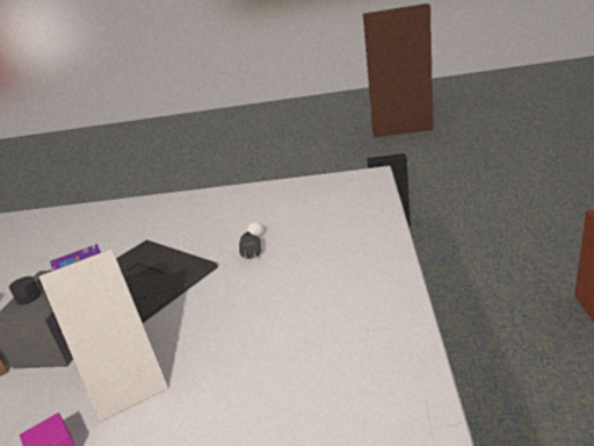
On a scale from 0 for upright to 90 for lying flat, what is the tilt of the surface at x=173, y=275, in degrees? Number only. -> 90
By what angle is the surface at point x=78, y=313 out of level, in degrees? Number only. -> 65
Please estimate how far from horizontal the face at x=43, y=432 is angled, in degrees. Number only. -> 0
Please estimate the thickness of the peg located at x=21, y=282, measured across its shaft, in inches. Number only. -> 1
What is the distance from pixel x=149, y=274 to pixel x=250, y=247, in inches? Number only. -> 6
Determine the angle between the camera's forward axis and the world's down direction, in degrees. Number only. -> 62
